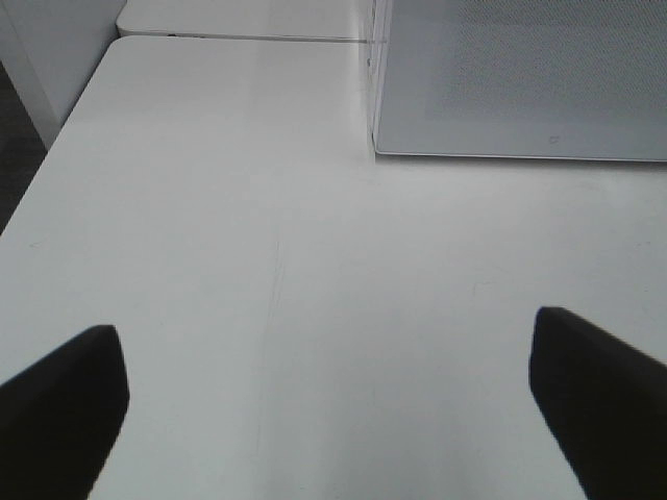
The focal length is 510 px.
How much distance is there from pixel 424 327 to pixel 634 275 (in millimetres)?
199

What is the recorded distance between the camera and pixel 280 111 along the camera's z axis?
615 mm

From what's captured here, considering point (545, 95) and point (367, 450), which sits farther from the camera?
point (545, 95)

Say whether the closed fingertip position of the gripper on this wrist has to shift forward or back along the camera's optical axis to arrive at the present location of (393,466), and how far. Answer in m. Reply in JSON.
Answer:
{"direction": "forward", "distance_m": 0.231}

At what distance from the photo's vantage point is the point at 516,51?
0.450m

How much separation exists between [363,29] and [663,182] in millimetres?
433

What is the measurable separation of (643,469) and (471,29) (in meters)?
0.409

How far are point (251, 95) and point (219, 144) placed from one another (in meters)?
0.097

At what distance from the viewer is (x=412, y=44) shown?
43.8cm

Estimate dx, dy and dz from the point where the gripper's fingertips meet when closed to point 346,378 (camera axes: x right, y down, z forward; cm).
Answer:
(1.2, 8.4, 27.3)

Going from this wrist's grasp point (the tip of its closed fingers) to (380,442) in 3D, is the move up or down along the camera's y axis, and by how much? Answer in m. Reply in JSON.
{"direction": "down", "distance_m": 0.119}

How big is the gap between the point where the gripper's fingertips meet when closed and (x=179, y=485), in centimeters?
28.0

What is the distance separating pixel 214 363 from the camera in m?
0.400

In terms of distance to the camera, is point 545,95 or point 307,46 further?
point 307,46

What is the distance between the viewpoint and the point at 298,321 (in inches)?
16.77

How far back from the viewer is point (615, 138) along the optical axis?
521mm

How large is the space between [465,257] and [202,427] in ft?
0.866

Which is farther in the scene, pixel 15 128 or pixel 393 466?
pixel 15 128

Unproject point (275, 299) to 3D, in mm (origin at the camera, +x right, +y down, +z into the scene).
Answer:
(-48, 62, 439)

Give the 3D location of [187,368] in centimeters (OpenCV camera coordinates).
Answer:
(-11.1, 10.9, 39.7)

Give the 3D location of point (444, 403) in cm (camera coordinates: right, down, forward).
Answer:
(8.3, 13.0, 38.1)

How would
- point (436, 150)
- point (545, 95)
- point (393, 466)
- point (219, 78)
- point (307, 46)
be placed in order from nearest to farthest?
point (393, 466), point (545, 95), point (436, 150), point (219, 78), point (307, 46)

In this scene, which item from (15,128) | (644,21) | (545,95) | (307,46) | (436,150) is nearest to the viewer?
(644,21)

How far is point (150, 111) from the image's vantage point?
0.610 metres

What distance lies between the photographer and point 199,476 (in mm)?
347

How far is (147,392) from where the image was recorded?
1.261 feet

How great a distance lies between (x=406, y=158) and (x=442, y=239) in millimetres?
115
